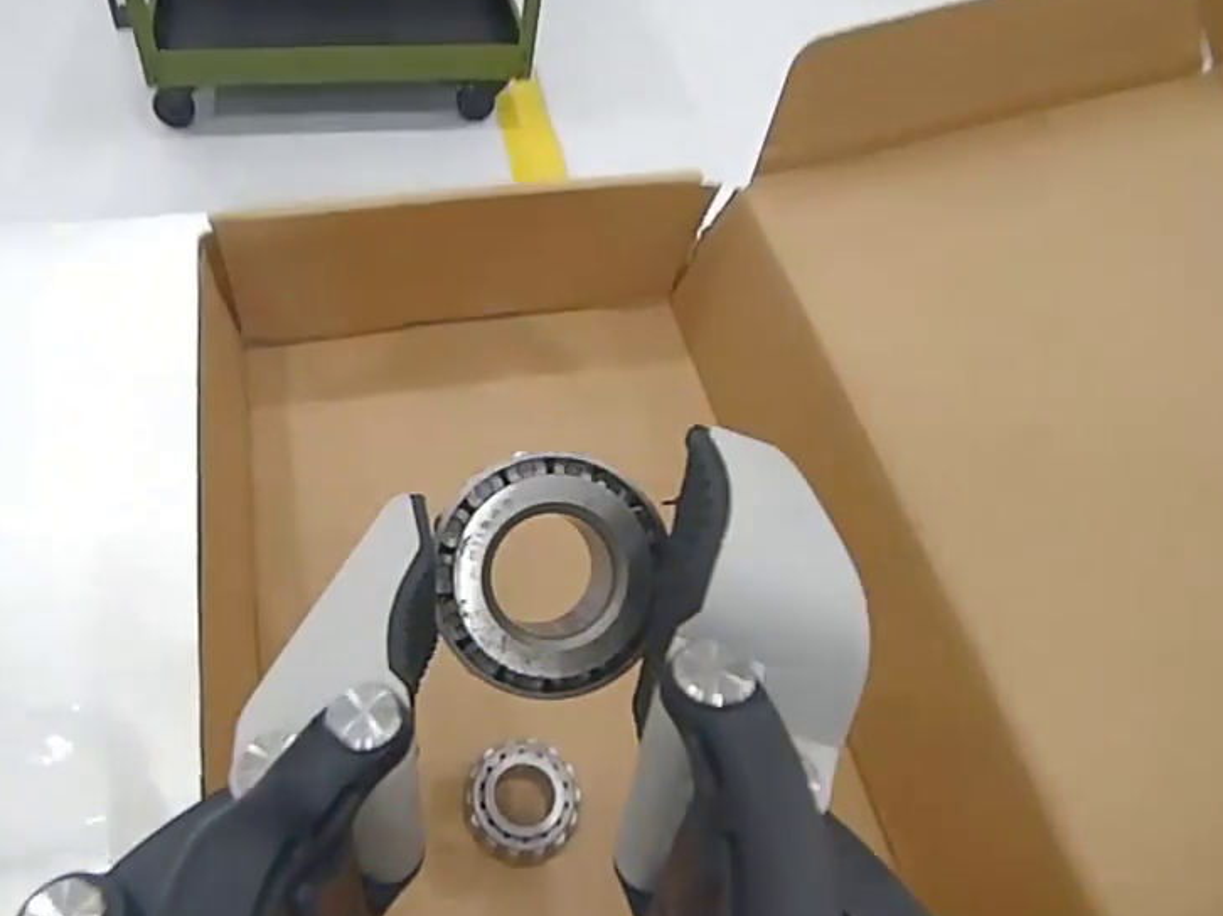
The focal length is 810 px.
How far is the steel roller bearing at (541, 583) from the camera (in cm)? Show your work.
Physical size ≈ 3.8 cm
Edge pixels: (523, 694), (564, 454)
Apparent size = √((564 − 523)² + (694 − 454)²) = 243 px
Depth = focal length × physical size / apparent size = 810 × 3.8 / 243 = 12.7 cm
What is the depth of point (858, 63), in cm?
30.1
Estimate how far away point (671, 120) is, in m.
1.461
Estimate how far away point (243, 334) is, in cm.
35.1
